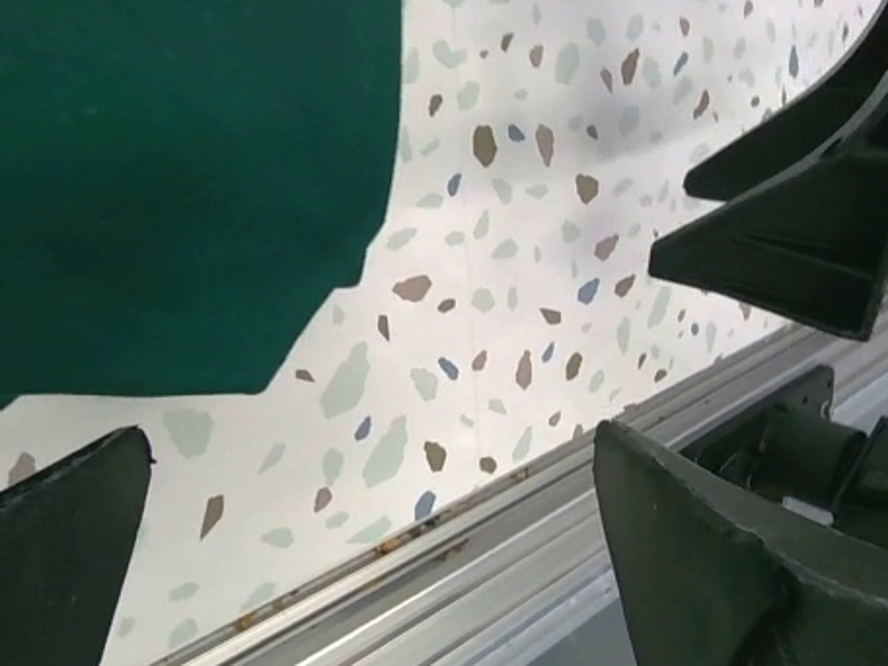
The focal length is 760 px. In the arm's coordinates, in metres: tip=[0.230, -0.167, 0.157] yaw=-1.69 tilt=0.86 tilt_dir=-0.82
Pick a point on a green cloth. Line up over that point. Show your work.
Green cloth: at (92, 67)
Going straight down, the gripper lands at: (133, 302)
Error right in the picture: about -0.007 m
Error up in the picture: about 0.077 m
Picture right, in the arm's axes = (cos(yaw), sin(yaw)) = (cos(-1.69), sin(-1.69)) = (-0.119, -0.993)
Picture up, in the arm's axes = (-sin(yaw), cos(yaw)) = (0.993, -0.119)
Move = error right * picture right + error up * picture up = -0.007 * (-0.119, -0.993) + 0.077 * (0.993, -0.119) = (0.077, -0.002) m
Goal = tip + move = (0.230, -0.167) + (0.077, -0.002) = (0.307, -0.169) m
Length of the move = sqrt(0.077^2 + (-0.002)^2) = 0.077 m
Already lined up (within 0.02 m)? 0.077 >= 0.02, so no
